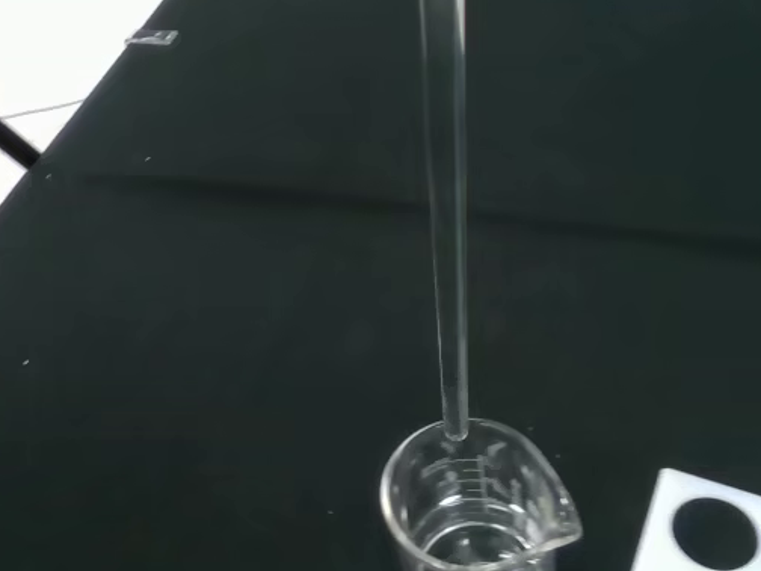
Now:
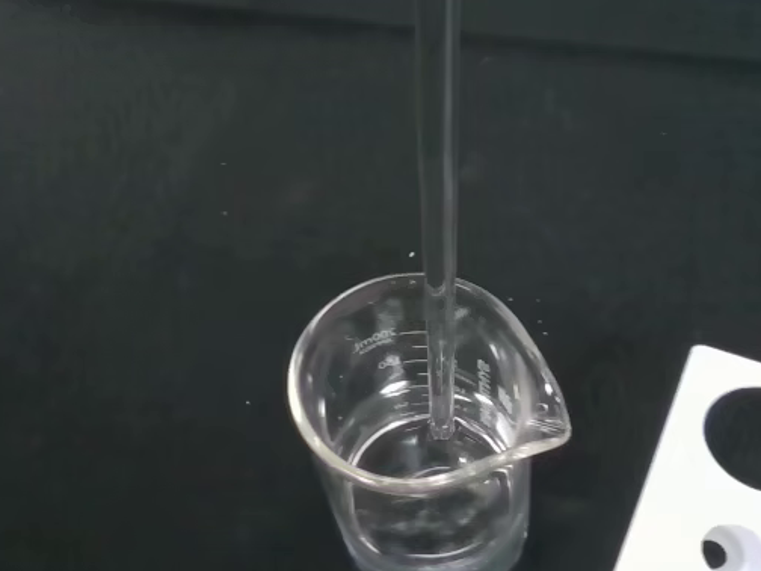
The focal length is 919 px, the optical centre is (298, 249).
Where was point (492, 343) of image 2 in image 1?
[523, 468]
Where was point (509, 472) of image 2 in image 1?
[538, 563]
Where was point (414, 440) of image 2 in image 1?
[466, 541]
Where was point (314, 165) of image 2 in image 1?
[371, 320]
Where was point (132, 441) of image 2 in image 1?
[244, 545]
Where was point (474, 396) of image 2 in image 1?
[509, 506]
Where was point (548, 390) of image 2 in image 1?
[564, 502]
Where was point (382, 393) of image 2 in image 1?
[442, 504]
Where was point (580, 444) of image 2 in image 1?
[590, 542]
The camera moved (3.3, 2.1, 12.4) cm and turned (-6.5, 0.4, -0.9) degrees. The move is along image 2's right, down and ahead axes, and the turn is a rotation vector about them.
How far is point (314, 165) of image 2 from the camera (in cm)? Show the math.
In image 1: (371, 320)
Lens distortion: small
Corrected for the turn = (371, 320) rotated by (6.5, -0.4, 0.9) degrees = (364, 217)
Parallax in y = 217 - 165 = 52 px
Pixels from centre = 217 - 249 = -32 px
Depth = (focal length * move down - pixels from centre * move ahead) / parallax = (919 * 2.1 - (-32) * 12.4) / 52 = (1929.9 - (-396.8)) / 52 = 2326.7 / 52 = 44.7 cm
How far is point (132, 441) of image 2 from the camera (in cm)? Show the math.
In image 1: (244, 545)
Lens distortion: small
Corrected for the turn = (244, 545) rotated by (6.5, -0.4, 0.9) degrees = (236, 433)
Parallax in x = 236 - 132 = 104 px
Pixels from centre = 236 - 298 = -62 px
Depth = (focal length * move right - pixels from centre * move ahead) / parallax = (919 * 3.3 - (-62) * 12.4) / 104 = (3032.7 - (-768.8)) / 104 = 3801.5 / 104 = 36.6 cm
